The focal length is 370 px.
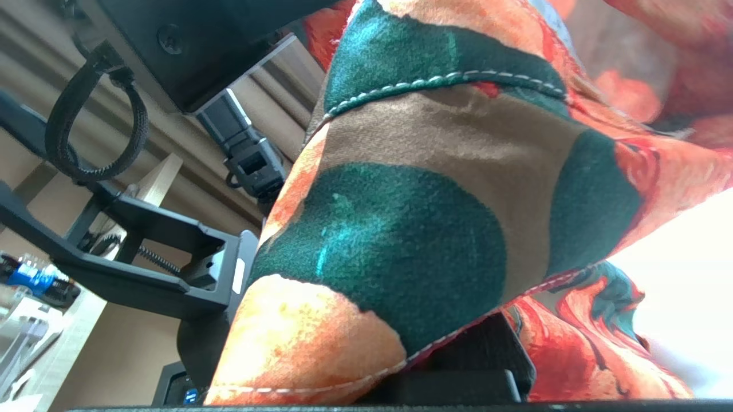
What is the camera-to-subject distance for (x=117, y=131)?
157.8 cm

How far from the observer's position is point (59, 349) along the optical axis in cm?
89.4

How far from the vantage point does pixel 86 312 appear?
991 millimetres

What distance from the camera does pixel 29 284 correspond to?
40.10 inches

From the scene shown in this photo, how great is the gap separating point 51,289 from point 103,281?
41.98 inches

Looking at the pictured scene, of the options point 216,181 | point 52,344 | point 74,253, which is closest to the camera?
point 74,253

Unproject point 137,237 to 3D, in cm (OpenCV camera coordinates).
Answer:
(-21.5, 3.0, 34.3)

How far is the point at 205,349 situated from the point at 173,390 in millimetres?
283

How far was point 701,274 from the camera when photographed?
32.3 cm

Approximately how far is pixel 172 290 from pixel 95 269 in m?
0.057

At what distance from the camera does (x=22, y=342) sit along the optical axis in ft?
3.039

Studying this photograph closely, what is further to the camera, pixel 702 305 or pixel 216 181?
pixel 216 181

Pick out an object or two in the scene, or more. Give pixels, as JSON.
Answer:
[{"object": "shirt", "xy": [429, 229]}]

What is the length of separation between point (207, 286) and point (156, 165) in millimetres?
1614

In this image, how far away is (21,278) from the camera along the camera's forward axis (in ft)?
3.308

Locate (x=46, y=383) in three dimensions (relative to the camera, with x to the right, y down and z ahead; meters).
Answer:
(-0.716, 0.396, 0.812)

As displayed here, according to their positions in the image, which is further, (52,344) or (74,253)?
(52,344)

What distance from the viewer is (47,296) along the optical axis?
1044 millimetres
